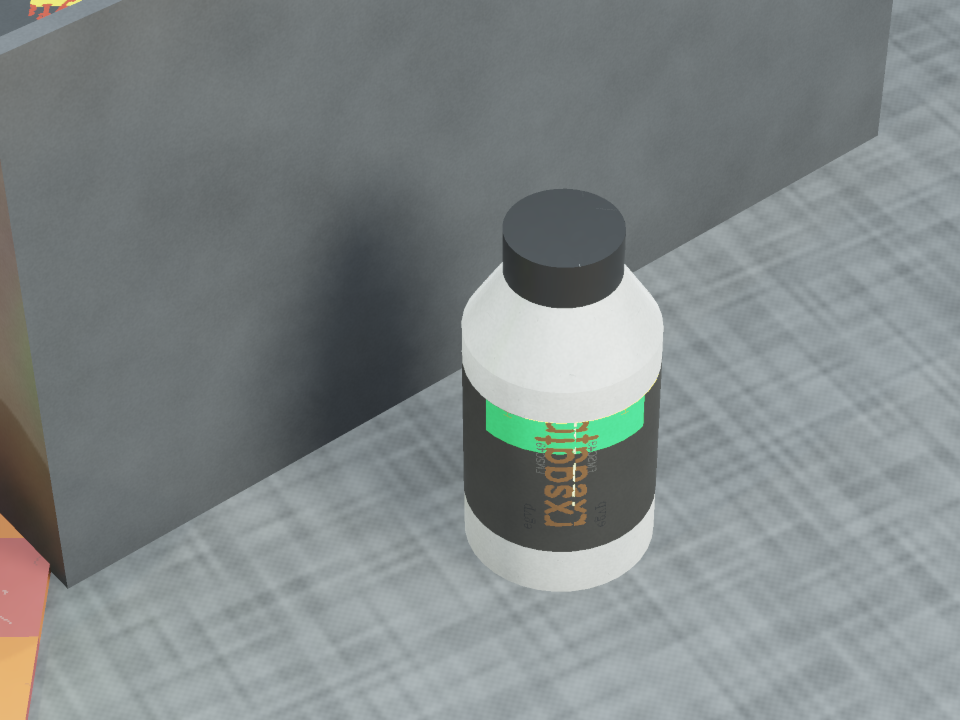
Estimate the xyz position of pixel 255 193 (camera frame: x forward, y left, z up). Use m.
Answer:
(0.690, 0.056, 0.041)

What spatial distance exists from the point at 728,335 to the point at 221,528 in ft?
0.52

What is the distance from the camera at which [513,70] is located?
73.1cm

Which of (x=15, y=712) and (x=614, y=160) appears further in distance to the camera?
(x=614, y=160)

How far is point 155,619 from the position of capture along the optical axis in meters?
0.72

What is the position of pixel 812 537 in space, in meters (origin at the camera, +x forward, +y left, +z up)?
(0.736, -0.088, -0.047)

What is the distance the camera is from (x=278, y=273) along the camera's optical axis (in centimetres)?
71.2

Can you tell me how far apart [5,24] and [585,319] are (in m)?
0.22

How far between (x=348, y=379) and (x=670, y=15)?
5.26 inches

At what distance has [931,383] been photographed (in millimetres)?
780

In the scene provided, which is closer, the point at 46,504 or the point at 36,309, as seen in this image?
the point at 36,309

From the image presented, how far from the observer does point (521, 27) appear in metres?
0.72

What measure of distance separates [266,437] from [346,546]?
0.123 ft

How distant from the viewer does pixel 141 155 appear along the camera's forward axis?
65.7 centimetres

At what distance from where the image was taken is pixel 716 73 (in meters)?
0.79

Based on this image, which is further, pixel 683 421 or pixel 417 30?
pixel 683 421

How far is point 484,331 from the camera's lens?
0.68 meters

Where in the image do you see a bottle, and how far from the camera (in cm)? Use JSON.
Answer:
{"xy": [561, 399], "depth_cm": 67.6}
